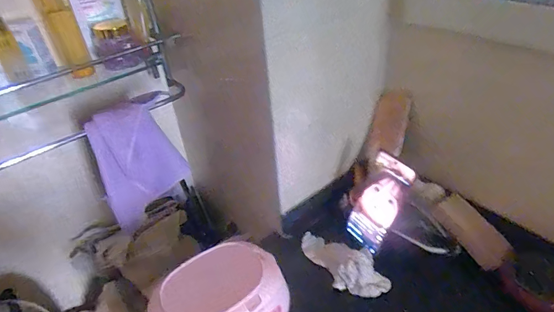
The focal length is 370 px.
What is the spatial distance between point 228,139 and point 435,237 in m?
0.49

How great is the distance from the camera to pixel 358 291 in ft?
1.82

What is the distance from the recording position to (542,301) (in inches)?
19.92

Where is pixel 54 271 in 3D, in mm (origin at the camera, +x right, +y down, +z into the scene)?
(-461, 240, 773)

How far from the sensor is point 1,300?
26.24 inches

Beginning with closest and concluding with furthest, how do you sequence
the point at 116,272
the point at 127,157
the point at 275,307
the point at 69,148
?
the point at 275,307, the point at 69,148, the point at 127,157, the point at 116,272

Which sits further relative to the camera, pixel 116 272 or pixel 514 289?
pixel 116 272

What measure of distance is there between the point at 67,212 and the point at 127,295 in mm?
239

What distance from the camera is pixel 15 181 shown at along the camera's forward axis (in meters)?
0.66

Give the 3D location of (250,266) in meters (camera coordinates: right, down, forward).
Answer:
(-0.033, 0.137, 0.463)

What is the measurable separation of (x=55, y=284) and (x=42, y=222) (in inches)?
5.65

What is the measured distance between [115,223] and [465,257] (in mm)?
672

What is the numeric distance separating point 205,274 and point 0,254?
1.679ft

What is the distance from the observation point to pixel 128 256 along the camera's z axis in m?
0.82

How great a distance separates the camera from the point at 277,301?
453 millimetres

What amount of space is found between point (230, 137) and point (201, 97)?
0.17 metres

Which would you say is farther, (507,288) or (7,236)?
(7,236)

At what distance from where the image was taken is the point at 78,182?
716 millimetres

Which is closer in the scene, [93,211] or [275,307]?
[275,307]

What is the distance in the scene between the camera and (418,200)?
0.61 metres

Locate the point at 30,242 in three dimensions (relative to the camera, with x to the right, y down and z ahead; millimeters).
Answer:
(-486, 171, 735)

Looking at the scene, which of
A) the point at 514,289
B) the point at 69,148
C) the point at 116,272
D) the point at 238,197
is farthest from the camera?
the point at 238,197

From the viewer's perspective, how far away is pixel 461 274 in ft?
1.86
